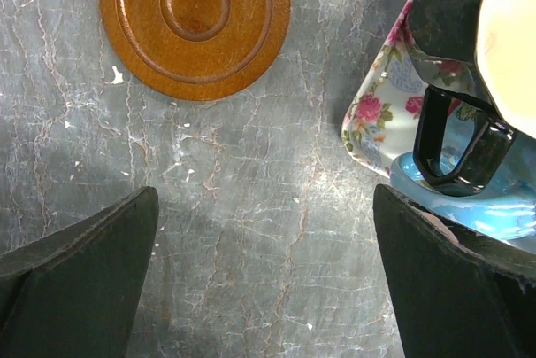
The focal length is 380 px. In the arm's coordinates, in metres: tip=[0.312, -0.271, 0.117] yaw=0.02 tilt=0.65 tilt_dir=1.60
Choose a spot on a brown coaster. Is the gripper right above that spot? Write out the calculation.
Brown coaster: at (195, 1)
Spot straight below the gripper: (265, 137)
Gap right in the image ≈ -0.040 m
Gap up in the image ≈ 0.083 m
Image right, in the arm's axes = (cos(yaw), sin(yaw)) = (cos(0.02), sin(0.02)) = (1.000, 0.020)
Image up, in the arm's axes = (-sin(yaw), cos(yaw)) = (-0.020, 1.000)
Move = gap right * image right + gap up * image up = -0.040 * (1.000, 0.020) + 0.083 * (-0.020, 1.000) = (-0.042, 0.082) m
Goal = tip + move = (0.312, -0.271) + (-0.042, 0.082) = (0.270, -0.189) m
Distance to move = sqrt((-0.042)^2 + 0.082^2) = 0.092 m
Lined up (within 0.02 m)? 0.092 >= 0.02, so no
